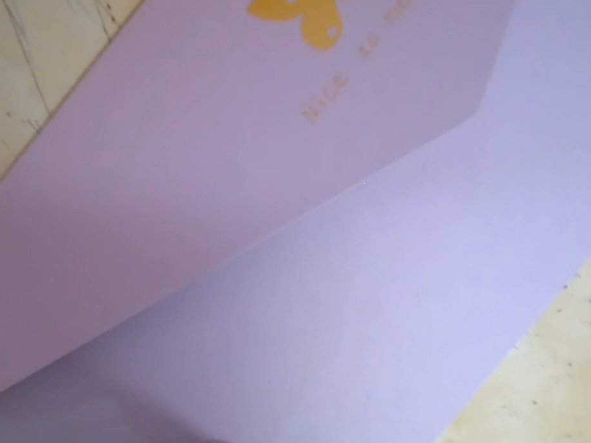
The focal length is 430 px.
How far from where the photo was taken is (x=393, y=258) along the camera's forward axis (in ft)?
0.321

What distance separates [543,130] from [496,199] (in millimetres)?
16

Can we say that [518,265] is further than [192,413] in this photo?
Yes

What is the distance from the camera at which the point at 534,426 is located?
0.119m

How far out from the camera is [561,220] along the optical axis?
0.369 feet

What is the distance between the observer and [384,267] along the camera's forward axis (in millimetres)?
97

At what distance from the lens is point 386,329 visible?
99 millimetres

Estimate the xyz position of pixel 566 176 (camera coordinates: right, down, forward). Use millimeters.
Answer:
(58, -8, 111)

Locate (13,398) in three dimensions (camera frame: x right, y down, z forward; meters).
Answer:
(-0.055, 0.032, 0.072)

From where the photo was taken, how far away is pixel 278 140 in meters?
0.087

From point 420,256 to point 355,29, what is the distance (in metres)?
0.046

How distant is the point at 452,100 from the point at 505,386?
6.6cm

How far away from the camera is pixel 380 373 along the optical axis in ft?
0.329

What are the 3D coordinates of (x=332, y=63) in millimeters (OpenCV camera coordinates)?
(6, -28, 89)

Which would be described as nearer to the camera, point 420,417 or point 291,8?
point 291,8

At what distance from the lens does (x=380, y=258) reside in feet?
0.318

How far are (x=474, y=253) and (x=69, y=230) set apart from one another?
0.086 meters

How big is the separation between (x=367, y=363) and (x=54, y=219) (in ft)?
0.235

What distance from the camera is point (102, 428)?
3.11 inches
